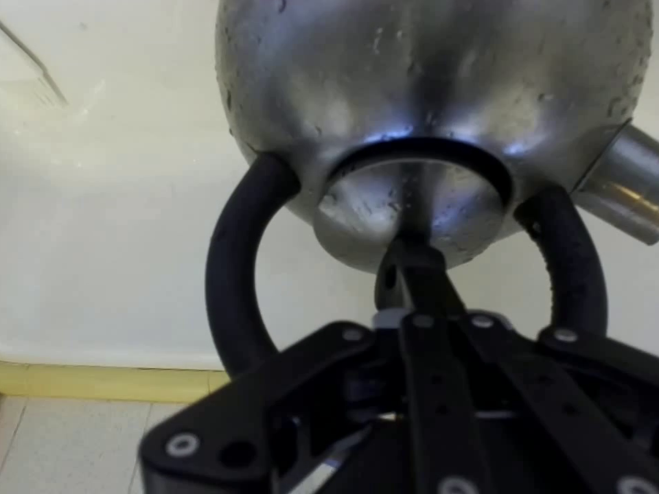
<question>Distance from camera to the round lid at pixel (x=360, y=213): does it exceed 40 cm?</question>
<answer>Nope</answer>
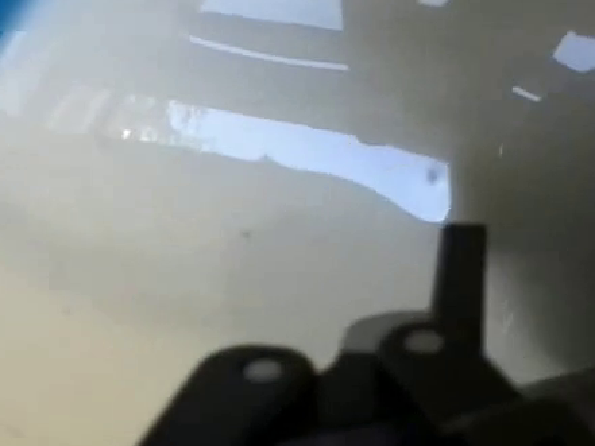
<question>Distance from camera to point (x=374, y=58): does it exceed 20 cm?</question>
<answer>Nope</answer>
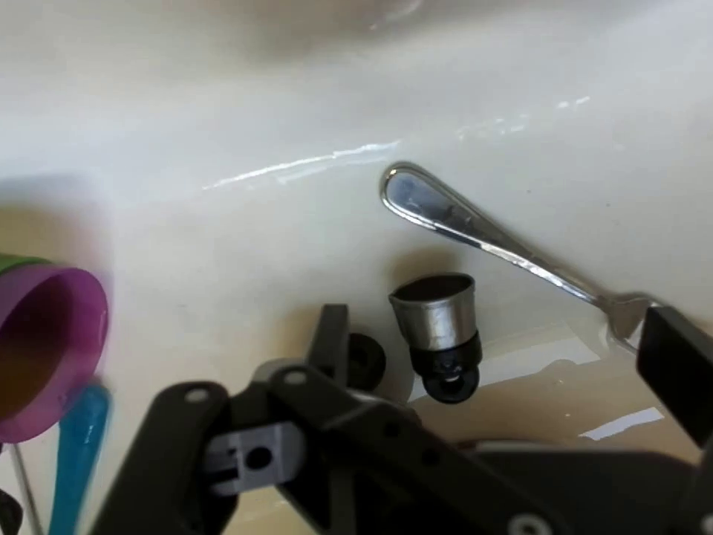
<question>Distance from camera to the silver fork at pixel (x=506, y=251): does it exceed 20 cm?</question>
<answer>Yep</answer>
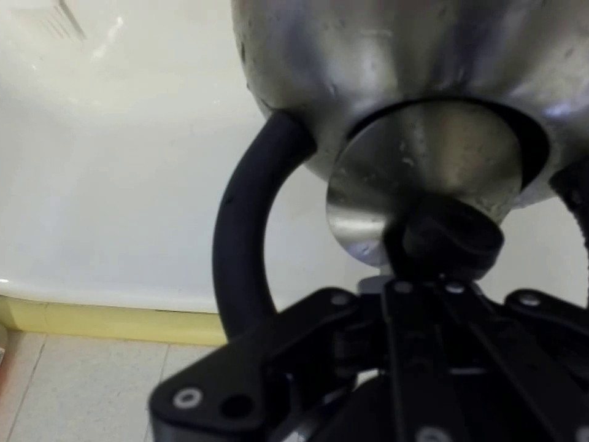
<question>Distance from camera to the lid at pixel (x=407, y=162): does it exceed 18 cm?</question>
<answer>Nope</answer>
